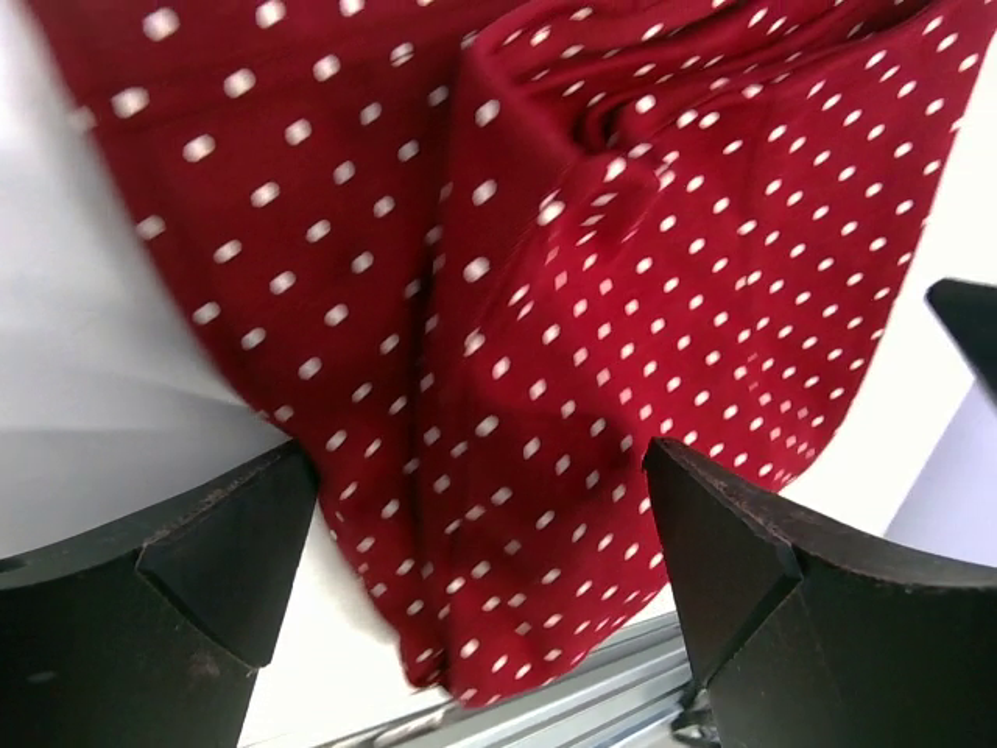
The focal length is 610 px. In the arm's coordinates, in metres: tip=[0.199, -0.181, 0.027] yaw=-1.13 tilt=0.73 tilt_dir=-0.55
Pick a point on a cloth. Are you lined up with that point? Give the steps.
Cloth: at (569, 240)
Going straight down, the gripper lands at: (478, 449)
Error right in the image ≈ 0.024 m
Error up in the image ≈ 0.048 m
Image right, in the arm's axes = (cos(yaw), sin(yaw)) = (cos(-1.13), sin(-1.13)) = (0.427, -0.904)
Image up, in the arm's axes = (-sin(yaw), cos(yaw)) = (0.904, 0.427)
Move = error right · image right + error up · image up = 0.024 · (0.427, -0.904) + 0.048 · (0.904, 0.427) = (0.054, -0.001) m
New position = tip + move = (0.199, -0.181) + (0.054, -0.001) = (0.253, -0.182) m
Length of the move = √(0.054² + (-0.001)²) = 0.054 m
Lined up (within 0.02 m)? 0.054 ≥ 0.02, so no
